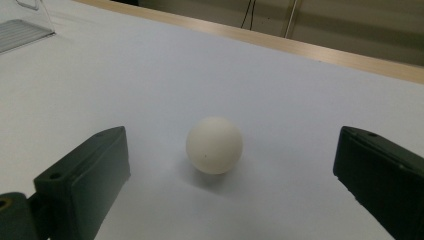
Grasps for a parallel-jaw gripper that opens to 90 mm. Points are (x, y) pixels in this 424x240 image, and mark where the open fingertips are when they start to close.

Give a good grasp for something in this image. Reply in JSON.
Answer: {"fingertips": [[171, 154], [254, 160]]}

